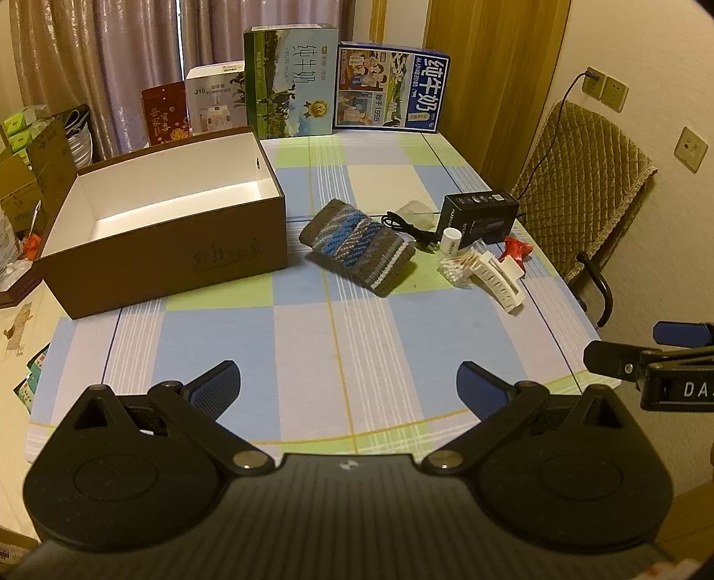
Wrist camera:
**What's the depth of the striped knit sock in this frame?**
0.426 m

**What depth would a depth sensor at the camera report for the brown box at 137,244?**
0.323 m

**Based on this photo, what's the distance between the brown box at 137,244 and the striped knit sock at 373,252?**
0.291 m

**Along its longest axis, how long is the striped knit sock?**
0.135 m

